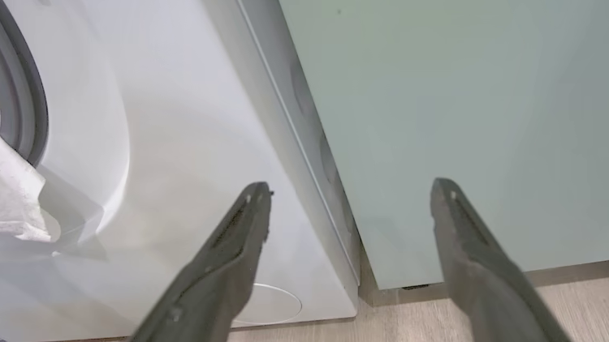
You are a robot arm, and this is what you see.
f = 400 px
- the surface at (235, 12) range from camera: 22.9 centimeters
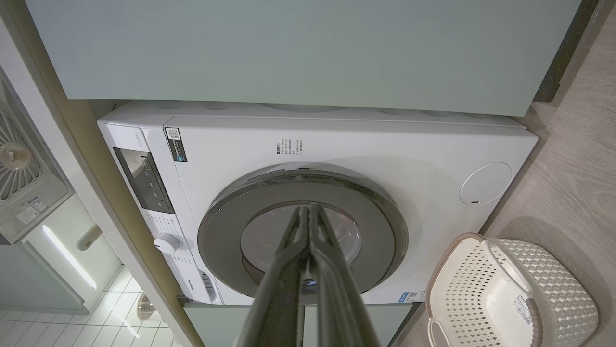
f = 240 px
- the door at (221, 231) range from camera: 51.4 centimeters
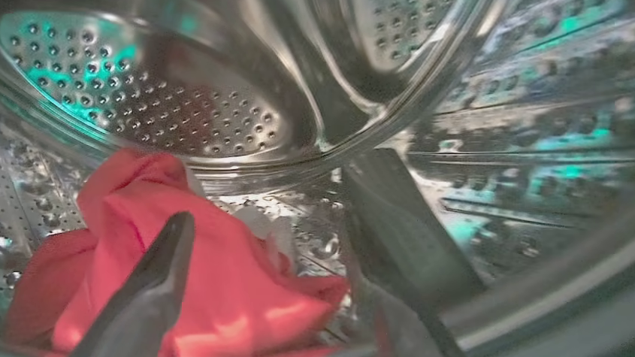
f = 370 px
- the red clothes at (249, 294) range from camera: 17.6 centimeters
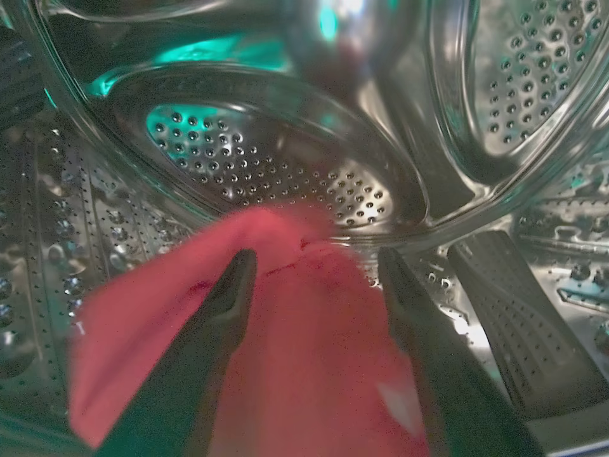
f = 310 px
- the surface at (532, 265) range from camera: 23.6 centimeters
